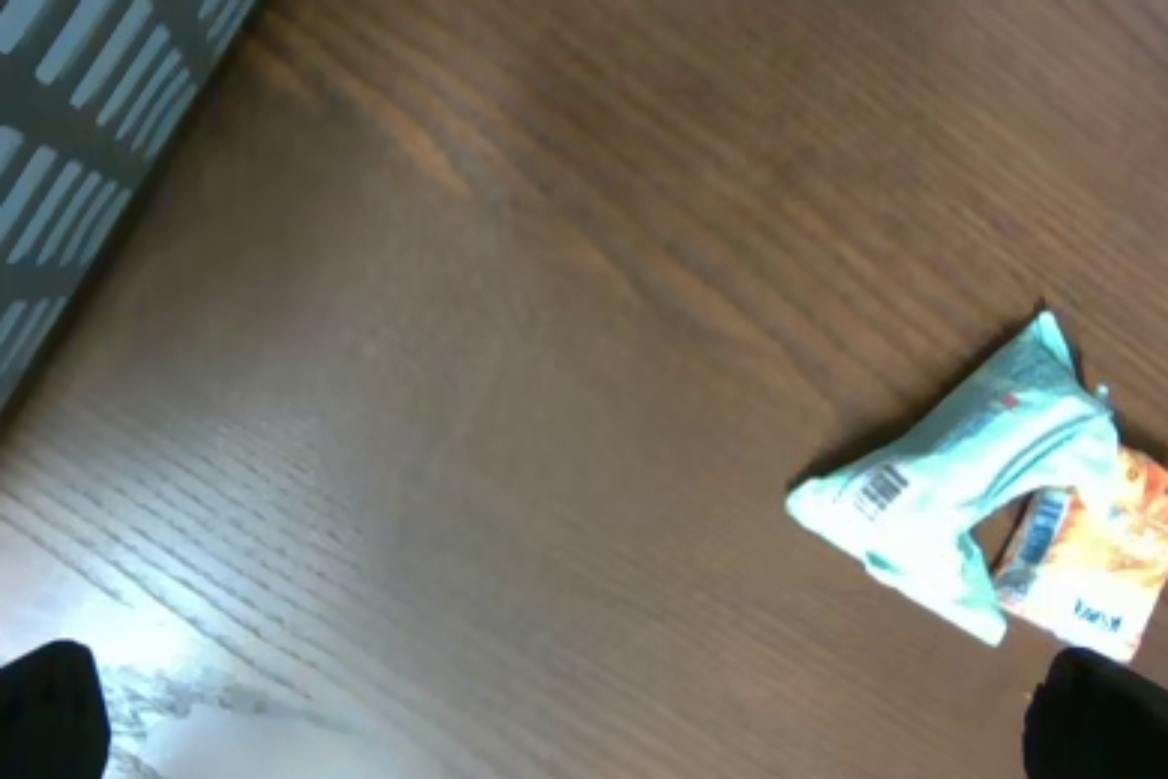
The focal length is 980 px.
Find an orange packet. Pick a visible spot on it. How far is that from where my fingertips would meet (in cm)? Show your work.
Where the fingertips would meet: at (551, 703), depth ≈ 9.5 cm
Orange packet: at (1088, 555), depth ≈ 35.7 cm
Forward = object depth - fingertip depth = 35.7 - 9.5 = 26.2 cm
Right of the fingertips ≈ 19.5 cm
Down from the fingertips ≈ 3.9 cm
Distance = sqrt(forward^2 + right^2 + down^2) = sqrt(26.2^2 + 19.5^2 + 3.9^2) = 32.9 cm
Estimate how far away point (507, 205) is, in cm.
35.2
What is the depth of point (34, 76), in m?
0.174
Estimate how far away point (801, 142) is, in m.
0.369
